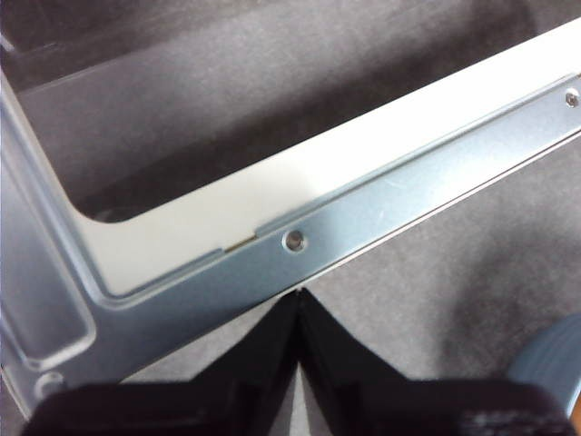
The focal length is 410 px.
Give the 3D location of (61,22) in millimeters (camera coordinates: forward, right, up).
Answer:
(157, -89, 75)

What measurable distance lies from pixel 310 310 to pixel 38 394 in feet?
0.240

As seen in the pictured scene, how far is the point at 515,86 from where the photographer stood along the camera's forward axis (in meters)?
0.154

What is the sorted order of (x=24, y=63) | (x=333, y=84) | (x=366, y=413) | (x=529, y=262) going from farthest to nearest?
(x=529, y=262)
(x=333, y=84)
(x=24, y=63)
(x=366, y=413)

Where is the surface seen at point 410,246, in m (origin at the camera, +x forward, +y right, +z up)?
(0.194, 0.053, -0.013)

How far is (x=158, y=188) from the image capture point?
0.165 meters

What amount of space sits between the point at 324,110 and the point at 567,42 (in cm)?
9.8

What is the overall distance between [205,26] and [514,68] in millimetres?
122

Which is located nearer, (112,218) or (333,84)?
(112,218)

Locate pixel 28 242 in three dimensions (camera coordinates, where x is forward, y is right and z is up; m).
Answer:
(0.106, -0.069, -0.006)

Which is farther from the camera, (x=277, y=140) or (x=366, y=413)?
(x=277, y=140)

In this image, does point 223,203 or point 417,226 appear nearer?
point 223,203

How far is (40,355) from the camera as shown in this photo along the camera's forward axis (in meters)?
0.107

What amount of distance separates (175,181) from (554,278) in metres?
0.194

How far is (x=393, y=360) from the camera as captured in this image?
7.54 inches

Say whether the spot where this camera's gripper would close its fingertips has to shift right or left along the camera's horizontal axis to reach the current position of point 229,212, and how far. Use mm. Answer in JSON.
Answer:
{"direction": "left", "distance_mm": 22}

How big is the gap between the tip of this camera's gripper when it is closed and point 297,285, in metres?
0.010

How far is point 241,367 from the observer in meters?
0.084

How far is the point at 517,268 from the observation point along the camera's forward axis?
209 mm

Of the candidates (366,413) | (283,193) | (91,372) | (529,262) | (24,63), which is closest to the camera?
(366,413)

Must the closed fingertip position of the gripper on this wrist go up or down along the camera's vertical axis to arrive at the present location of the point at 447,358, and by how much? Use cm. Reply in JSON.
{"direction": "down", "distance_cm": 3.7}

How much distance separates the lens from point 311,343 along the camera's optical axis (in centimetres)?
9.5

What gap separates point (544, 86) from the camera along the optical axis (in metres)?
0.156

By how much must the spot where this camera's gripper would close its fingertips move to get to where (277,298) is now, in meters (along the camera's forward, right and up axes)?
(0.006, -0.007, 0.004)

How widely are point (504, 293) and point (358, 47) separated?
0.456 feet

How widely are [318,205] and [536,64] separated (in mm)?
103

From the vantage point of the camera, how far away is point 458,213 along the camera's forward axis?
200 mm
